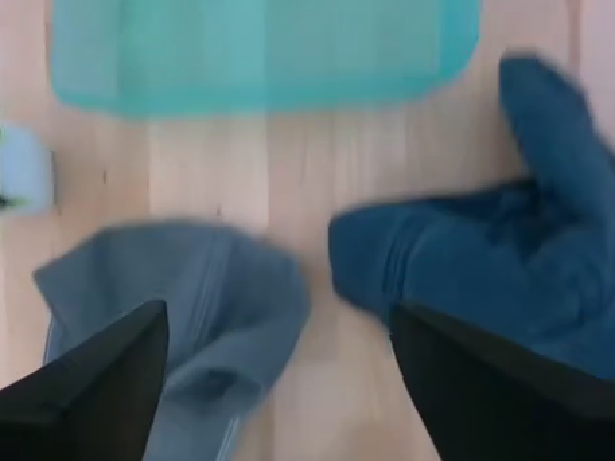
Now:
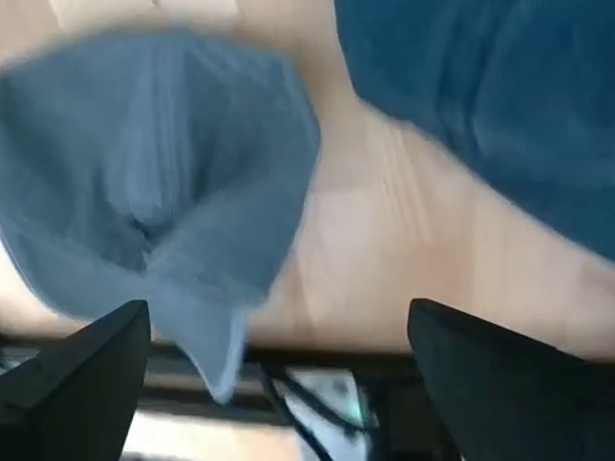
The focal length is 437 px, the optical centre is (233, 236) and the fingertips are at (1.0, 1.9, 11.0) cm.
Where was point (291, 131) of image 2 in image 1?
[288, 306]
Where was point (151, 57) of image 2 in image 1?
[210, 241]
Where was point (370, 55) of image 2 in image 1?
[347, 263]
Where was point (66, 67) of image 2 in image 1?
[146, 235]
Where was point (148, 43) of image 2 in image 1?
[210, 233]
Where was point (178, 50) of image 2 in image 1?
[229, 240]
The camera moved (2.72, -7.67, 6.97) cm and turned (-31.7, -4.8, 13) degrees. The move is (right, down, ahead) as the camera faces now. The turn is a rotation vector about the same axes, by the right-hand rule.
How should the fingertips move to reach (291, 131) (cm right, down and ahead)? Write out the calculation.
Same point in image 1: (288, 306)
Lens distortion: small
With the camera's turn undone = (288, 306) rotated by (31.7, 4.8, -13) degrees = (318, 34)
Shift in y = 34 - 131 = -97 px
Pixels from centre = 34 - 236 = -202 px
Depth = (focal length · move down - pixels from centre · move ahead) / shift = (437 · (-7.67) - (-202) · 6.97) / (-97) = (-3351.79 - (-1407.94)) / (-97) = -1943.85 / (-97) = 20.0 cm
Right of the camera = (x - centre x) · depth / focal length = (291 - 233) · 20.0 / 437 = 2.7 cm
Down from the camera = (y - centre y) · depth / focal length = (131 - 236) · 20.0 / 437 = -4.8 cm
From the fingertips = (right, down, depth) - fingertips = (2.7, -4.8, 20.0) - (1.0, 1.9, 11.0) = (1.7, -6.7, 9.0) cm
Between the fingers? no
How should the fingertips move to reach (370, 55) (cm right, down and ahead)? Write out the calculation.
Same point in image 1: (347, 263)
Lens distortion: small
With the camera's turn undone = (347, 263) rotated by (31.7, 4.8, -13) degrees = (381, -38)
Shift in y = -38 - 55 = -93 px
Pixels from centre = -38 - 236 = -274 px
Depth = (focal length · move down - pixels from centre · move ahead) / shift = (437 · (-7.67) - (-274) · 6.97) / (-93) = (-3351.79 - (-1909.78)) / (-93) = -1442.01 / (-93) = 15.5 cm
Right of the camera = (x - centre x) · depth / focal length = (370 - 233) · 15.5 / 437 = 4.9 cm
Down from the camera = (y - centre y) · depth / focal length = (55 - 236) · 15.5 / 437 = -6.4 cm
From the fingertips = (right, down, depth) - fingertips = (4.9, -6.4, 15.5) - (1.0, 1.9, 11.0) = (3.9, -8.3, 4.5) cm
Between the fingers? no
